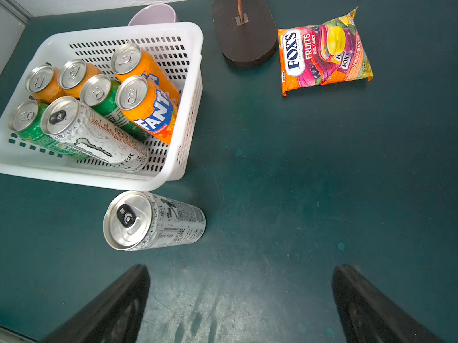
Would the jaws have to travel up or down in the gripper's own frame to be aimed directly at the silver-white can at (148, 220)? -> Down
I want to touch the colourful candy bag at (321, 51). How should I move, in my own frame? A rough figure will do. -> Right by 15 cm; up by 11 cm; forward by 34 cm
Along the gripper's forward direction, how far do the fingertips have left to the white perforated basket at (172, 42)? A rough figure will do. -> 34 cm
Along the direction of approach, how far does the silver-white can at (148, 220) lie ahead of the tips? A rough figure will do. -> 9 cm
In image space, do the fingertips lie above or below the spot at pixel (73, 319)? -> Above
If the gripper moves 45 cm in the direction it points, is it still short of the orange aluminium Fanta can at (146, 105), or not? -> No
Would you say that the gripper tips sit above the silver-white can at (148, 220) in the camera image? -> No
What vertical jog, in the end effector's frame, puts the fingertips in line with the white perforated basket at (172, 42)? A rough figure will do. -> Up by 12 cm
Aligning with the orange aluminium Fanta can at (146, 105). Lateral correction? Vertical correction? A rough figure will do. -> Left by 13 cm; up by 4 cm
